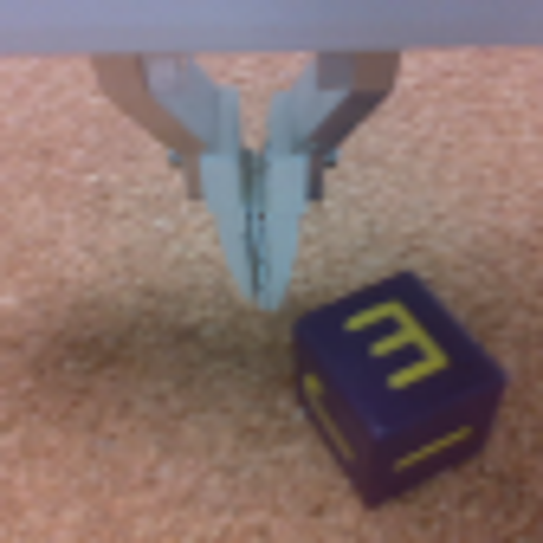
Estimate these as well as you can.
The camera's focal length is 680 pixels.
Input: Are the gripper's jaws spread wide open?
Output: No, they're closed together.
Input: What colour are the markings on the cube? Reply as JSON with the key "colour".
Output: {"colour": "yellow"}
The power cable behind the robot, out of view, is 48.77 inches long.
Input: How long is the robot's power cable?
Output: 48.77 inches
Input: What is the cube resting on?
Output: A brown, speckled surface.
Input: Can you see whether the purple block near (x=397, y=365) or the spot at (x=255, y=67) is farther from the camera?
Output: It would be the spot at (x=255, y=67).
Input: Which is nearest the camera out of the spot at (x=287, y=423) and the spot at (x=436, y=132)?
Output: That would be the spot at (x=287, y=423).
